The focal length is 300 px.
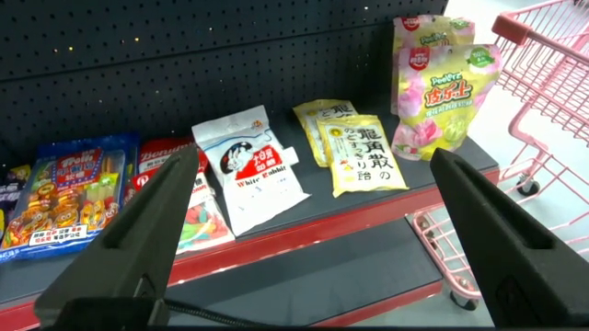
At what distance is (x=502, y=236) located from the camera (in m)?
0.08

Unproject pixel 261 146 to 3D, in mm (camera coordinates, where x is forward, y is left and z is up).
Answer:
(535, 57, 46)

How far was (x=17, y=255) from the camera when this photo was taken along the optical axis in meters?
0.42

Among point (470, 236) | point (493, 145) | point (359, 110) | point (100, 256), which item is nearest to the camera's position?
point (100, 256)

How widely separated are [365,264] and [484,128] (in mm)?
1024

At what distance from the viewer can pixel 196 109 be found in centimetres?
61.0

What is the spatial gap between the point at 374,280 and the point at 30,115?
842mm

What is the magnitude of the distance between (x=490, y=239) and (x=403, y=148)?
51.1 cm

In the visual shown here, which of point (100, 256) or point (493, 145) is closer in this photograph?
point (100, 256)

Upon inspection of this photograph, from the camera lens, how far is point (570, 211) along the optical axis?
1156 millimetres

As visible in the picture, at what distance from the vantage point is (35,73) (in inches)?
18.73

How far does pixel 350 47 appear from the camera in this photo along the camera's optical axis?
0.62 m

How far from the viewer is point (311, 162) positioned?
0.57 metres

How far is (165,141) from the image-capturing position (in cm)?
60.8

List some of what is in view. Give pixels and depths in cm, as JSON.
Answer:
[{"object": "white candy bag", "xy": [250, 165], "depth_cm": 51.4}, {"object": "pink pouch", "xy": [442, 93], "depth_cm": 50.3}]

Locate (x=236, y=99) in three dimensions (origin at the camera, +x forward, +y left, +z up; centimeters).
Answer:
(62.5, 11.9, 15.1)

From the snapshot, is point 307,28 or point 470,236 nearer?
point 470,236

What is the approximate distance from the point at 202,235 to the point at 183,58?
0.32m
